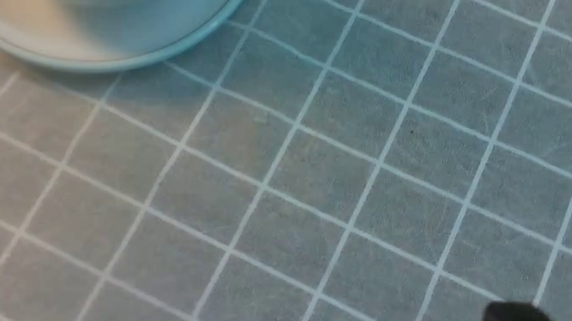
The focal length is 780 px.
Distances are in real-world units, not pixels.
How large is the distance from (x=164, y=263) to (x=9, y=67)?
137 mm

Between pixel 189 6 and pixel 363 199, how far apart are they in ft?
0.46

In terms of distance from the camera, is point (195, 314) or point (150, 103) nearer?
point (195, 314)

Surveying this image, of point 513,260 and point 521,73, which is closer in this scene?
point 513,260

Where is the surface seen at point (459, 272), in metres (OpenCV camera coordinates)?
(0.085, 0.055, 0.386)

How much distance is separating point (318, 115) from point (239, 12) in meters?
0.08

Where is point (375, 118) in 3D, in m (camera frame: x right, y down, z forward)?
(0.047, -0.022, 0.413)

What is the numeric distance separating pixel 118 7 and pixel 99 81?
0.135 ft

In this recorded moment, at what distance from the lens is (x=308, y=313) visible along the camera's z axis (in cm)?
37.5

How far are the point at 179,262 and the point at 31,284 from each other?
0.07 m

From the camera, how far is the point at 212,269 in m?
0.38

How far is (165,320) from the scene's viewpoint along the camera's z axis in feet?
1.21

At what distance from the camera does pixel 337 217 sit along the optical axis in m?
0.39

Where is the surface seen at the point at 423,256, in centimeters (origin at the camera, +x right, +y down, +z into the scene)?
(6.8, 4.8, 38.8)

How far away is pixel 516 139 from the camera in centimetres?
41.3

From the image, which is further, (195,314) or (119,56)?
(119,56)

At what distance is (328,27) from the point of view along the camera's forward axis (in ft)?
1.42

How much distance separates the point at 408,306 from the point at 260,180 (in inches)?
3.80

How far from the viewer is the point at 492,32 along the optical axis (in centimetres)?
43.5

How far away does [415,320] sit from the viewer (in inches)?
14.80

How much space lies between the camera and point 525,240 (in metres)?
0.39
